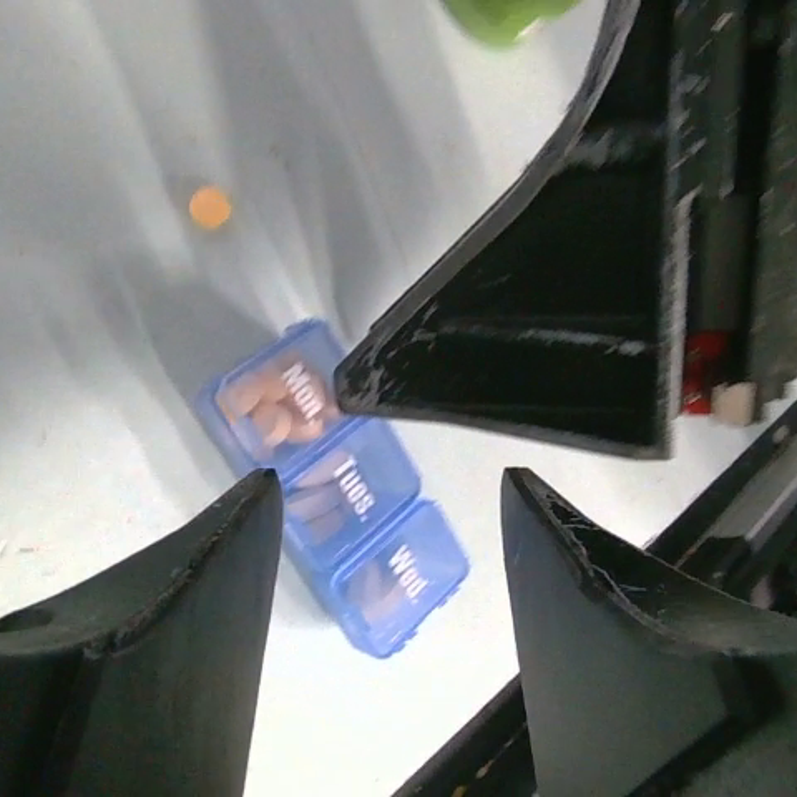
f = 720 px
Prompt: Is the gripper lined up with the translucent blue pill box near column 374, row 552 to within 2 centimeters? Answer yes or no.
Response: no

Prompt: Is the separation between the green bottle near column 502, row 34 and the tool tip below 40 centimeters? Answer yes or no.
Response: yes

Prompt: If the gripper moves 2 centimeters in the direction it points, is it still short of the translucent blue pill box near column 374, row 552, or not? Answer yes or no.
Response: no

